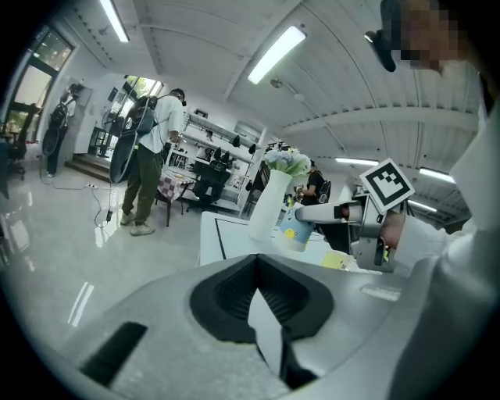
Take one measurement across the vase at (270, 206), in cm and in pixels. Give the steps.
Physical span ~ 7.8 cm
Edges: (258, 201), (279, 210)
Span in pixels = sqrt((279 - 258)**2 + (210 - 201)**2) = 23 px
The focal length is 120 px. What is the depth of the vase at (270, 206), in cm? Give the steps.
Depth = focal length * physical span / span in pixels = 120 * 7.8 / 23 = 40.7 cm
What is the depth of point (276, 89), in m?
1.90
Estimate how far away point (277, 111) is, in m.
2.65
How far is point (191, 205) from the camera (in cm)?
225.0
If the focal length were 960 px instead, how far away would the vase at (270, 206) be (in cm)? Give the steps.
Depth = focal length * physical span / span in pixels = 960 * 7.8 / 23 = 325.6 cm
